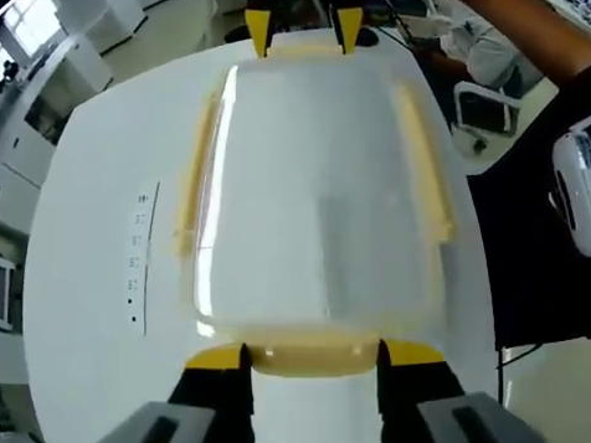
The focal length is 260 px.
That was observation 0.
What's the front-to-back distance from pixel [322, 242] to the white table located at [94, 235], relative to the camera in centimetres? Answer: 31.4 centimetres
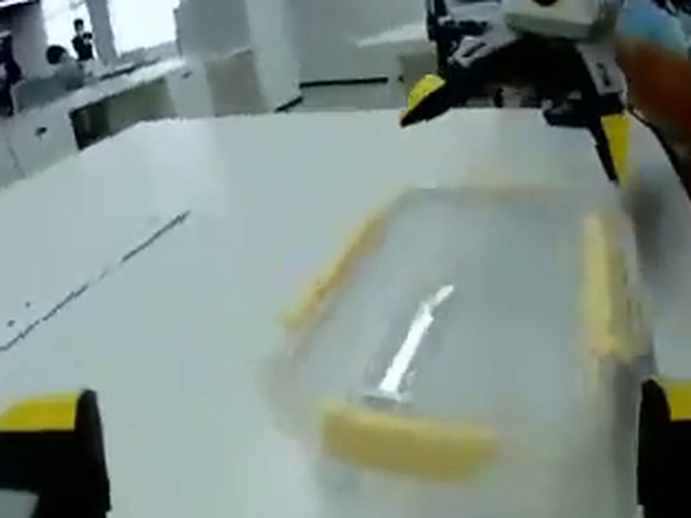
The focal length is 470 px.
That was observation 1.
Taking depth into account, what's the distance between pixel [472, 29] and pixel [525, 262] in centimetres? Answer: 57.8 centimetres
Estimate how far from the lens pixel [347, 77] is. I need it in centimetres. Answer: 475.7 centimetres
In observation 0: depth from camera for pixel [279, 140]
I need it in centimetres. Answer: 15.9 centimetres
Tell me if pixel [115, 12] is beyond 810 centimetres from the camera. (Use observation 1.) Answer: no
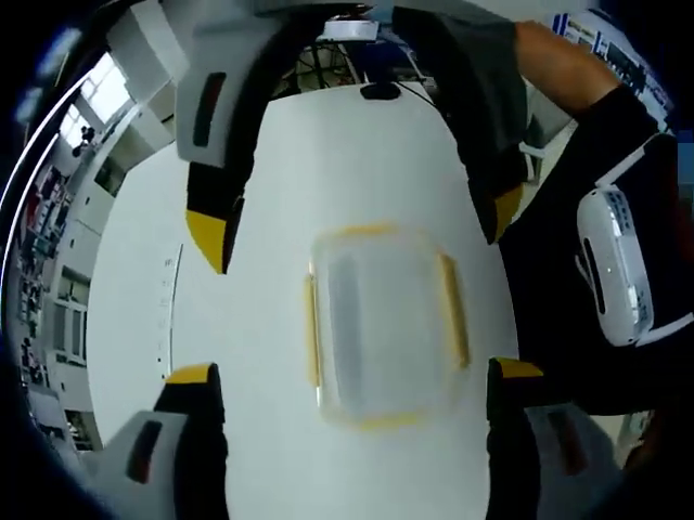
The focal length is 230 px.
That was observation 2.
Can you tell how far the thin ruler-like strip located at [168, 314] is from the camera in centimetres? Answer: 31.8 centimetres
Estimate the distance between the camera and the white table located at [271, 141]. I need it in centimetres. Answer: 43.4 centimetres
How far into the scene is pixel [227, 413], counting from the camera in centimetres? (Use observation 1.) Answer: 27.0 centimetres
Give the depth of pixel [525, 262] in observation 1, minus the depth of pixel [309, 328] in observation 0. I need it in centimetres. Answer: 23.5 centimetres
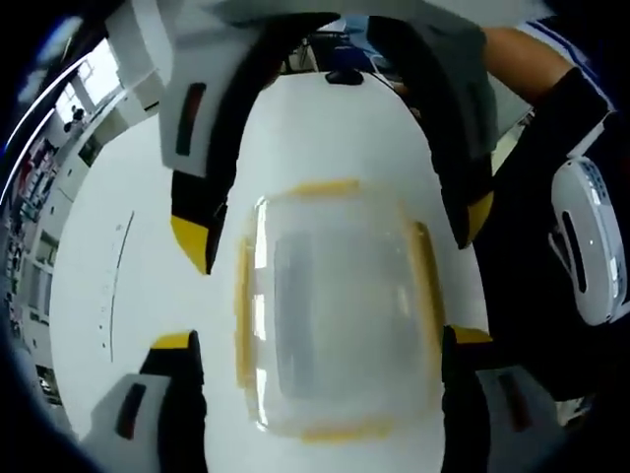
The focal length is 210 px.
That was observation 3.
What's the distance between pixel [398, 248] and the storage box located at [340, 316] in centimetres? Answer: 10.1 centimetres
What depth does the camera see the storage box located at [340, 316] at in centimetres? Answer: 20.1 centimetres
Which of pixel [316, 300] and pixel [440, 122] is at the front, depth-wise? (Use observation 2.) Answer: pixel [316, 300]
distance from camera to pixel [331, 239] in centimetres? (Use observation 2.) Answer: 33.0 centimetres
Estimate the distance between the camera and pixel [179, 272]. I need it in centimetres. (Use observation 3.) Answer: 22.7 centimetres
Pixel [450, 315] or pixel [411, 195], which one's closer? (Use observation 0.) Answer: pixel [411, 195]
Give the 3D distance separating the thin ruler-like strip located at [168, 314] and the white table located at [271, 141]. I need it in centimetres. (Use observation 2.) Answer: 41.7 centimetres
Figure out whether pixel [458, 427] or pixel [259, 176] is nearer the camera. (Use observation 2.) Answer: pixel [458, 427]
